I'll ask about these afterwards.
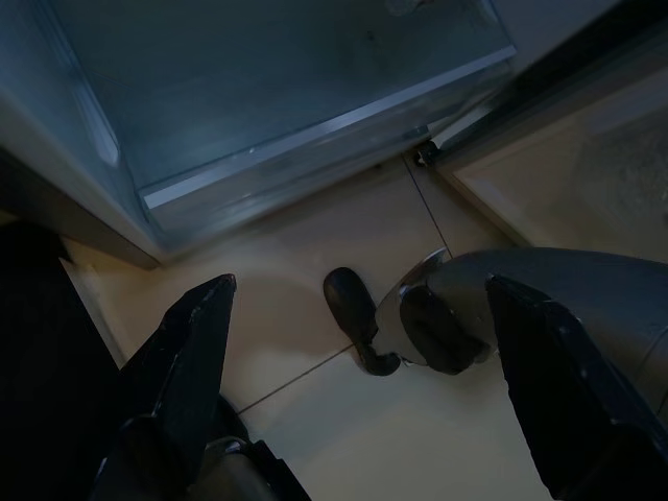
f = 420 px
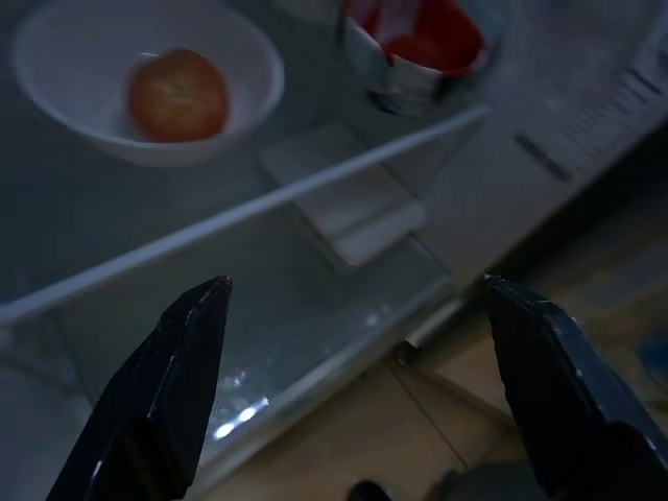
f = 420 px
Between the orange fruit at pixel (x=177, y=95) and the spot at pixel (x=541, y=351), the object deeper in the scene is the orange fruit at pixel (x=177, y=95).
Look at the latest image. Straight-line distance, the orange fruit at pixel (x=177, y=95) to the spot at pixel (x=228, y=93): 4 centimeters.
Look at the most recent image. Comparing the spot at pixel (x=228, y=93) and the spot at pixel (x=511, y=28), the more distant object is the spot at pixel (x=511, y=28).
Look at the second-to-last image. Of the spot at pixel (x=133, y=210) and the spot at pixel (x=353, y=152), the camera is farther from the spot at pixel (x=353, y=152).
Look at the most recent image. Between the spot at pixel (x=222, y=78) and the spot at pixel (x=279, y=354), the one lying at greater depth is the spot at pixel (x=279, y=354).
